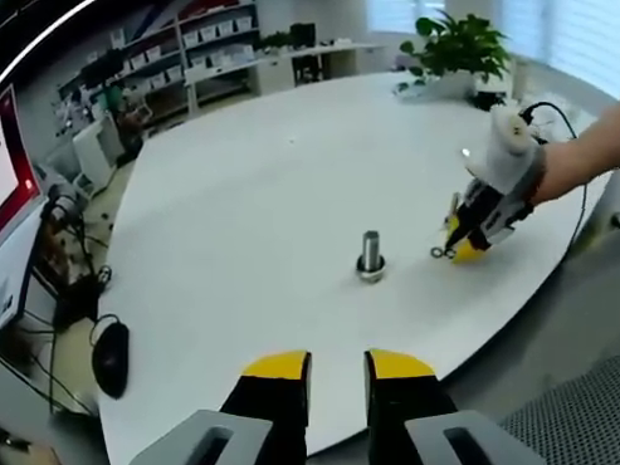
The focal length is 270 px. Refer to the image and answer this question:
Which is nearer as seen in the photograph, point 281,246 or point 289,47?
point 281,246

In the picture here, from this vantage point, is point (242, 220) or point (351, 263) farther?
point (242, 220)

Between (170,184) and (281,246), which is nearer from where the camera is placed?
(281,246)

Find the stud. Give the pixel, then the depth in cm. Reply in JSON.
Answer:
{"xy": [370, 257], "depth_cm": 29.8}

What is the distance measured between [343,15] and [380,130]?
4.35 metres

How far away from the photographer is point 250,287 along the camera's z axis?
342 millimetres

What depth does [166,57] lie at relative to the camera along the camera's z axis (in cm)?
360.7

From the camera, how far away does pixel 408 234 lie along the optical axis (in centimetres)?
36.6

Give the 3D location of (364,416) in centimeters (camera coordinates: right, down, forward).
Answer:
(4.8, 17.6, 20.7)

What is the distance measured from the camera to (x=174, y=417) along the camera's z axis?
8.65 inches

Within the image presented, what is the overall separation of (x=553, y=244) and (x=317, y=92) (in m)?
0.98

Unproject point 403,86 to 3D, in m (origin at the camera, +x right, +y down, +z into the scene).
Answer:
(0.304, -0.496, 0.761)

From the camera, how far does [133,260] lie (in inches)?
16.35

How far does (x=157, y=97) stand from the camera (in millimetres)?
3962

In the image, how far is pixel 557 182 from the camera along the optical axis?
0.590ft

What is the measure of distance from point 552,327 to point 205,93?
17.766 feet

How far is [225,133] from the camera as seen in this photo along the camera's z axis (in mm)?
776

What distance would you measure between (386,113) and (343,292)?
61.8cm
